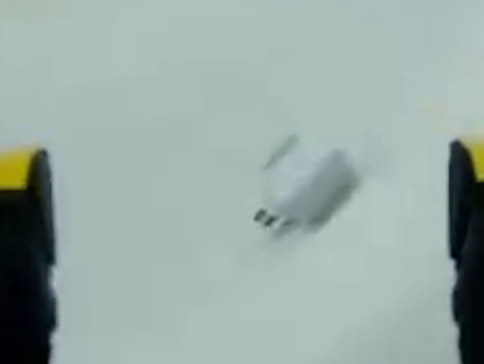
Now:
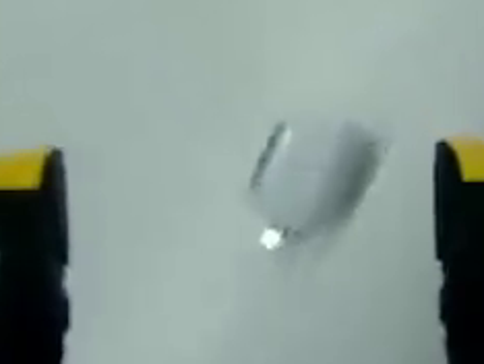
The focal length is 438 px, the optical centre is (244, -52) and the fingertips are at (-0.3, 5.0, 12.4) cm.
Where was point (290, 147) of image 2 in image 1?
[295, 149]
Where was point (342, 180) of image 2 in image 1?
[335, 183]
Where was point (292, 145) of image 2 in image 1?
[297, 148]
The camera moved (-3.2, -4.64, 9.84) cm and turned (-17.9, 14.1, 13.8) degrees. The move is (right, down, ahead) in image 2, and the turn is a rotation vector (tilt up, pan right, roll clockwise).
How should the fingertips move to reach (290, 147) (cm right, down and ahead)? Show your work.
In image 1: (295, 149)
Lens distortion: large, but it has little effect on this depth
With the camera's turn undone = (295, 149) rotated by (17.9, -14.1, -13.8) degrees = (214, -4)
Shift in y = -4 - 147 = -151 px
Pixels from centre = -4 - (-52) = 48 px
Depth = (focal length * move down - pixels from centre * move ahead) / shift = (438 * (-4.64) - 48 * 9.84) / (-151) = (-2032.32 - 472.32) / (-151) = -2504.64 / (-151) = 16.6 cm
Right of the camera ~ 1.9 cm
Down from the camera ~ 8.2 cm
From the fingertips = (right, down, depth) - fingertips = (1.9, 8.2, 16.6) - (-0.3, 5.0, 12.4) = (2.2, 3.2, 4.2) cm
Is that point where the fingertips would close? no
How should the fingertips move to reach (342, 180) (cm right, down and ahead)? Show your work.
In image 1: (335, 183)
Lens distortion: large, but it has little effect on this depth
With the camera's turn undone = (335, 183) rotated by (17.9, -14.1, -13.8) degrees = (254, 12)
Shift in y = 12 - 180 = -168 px
Pixels from centre = 12 - (-52) = 64 px
Depth = (focal length * move down - pixels from centre * move ahead) / shift = (438 * (-4.64) - 64 * 9.84) / (-168) = (-2032.32 - 629.76) / (-168) = -2662.08 / (-168) = 15.8 cm
Right of the camera ~ 4.0 cm
Down from the camera ~ 9.5 cm
From the fingertips = (right, down, depth) - fingertips = (4.0, 9.5, 15.8) - (-0.3, 5.0, 12.4) = (4.3, 4.5, 3.4) cm
Is that point where the fingertips would close? no
